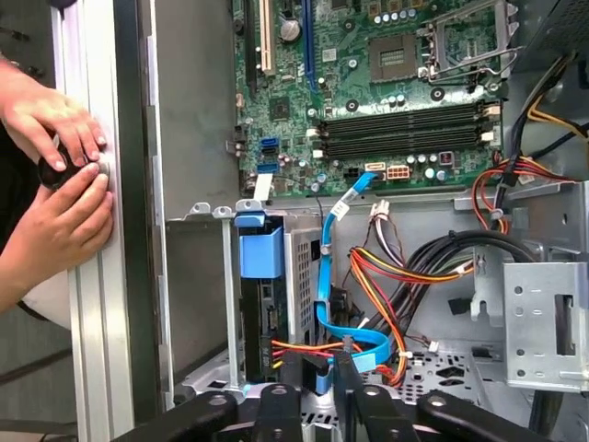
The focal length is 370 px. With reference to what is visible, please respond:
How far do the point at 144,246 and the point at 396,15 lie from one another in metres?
0.285

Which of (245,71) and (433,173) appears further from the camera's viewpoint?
(245,71)

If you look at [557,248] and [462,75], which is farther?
[462,75]

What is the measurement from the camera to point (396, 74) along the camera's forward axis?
0.325 metres

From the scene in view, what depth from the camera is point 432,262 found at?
290 millimetres

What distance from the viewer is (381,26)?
32.9 centimetres

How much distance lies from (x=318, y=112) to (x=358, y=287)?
0.570 feet

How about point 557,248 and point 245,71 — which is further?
point 245,71

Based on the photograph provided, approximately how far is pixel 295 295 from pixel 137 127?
14.5 centimetres

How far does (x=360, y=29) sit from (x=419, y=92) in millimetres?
82

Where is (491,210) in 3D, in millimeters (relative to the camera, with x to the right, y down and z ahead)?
(152, -12, 279)

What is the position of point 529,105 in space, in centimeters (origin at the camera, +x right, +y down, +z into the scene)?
(18.2, -9.3, 27.9)

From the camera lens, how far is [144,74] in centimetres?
22.7

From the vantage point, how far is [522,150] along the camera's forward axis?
30.5cm

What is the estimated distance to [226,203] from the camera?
0.360 metres

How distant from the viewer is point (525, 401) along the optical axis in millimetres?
240

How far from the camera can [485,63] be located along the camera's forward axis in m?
0.294

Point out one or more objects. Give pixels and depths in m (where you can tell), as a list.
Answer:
- disk [260,254]: 0.220 m
- flat blue data cable [324,276]
